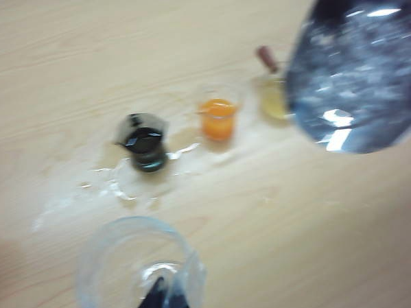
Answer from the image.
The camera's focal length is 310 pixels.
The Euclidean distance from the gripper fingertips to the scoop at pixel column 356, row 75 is 8.3 inches.
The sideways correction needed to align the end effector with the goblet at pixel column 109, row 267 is 3.8 inches left.
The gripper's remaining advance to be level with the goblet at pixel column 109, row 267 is 7.7 inches.
